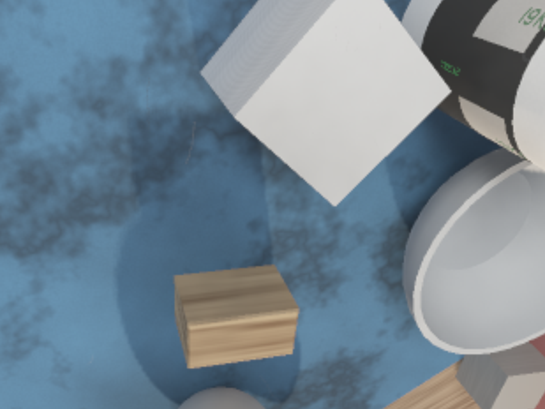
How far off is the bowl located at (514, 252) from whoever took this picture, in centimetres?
25.4 cm

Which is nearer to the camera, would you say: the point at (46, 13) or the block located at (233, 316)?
the point at (46, 13)

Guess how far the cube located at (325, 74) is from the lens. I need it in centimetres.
14.5 cm

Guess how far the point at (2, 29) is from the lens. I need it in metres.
0.154 m

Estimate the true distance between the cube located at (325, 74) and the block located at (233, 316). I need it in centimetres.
8.9 cm

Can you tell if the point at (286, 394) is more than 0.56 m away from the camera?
no

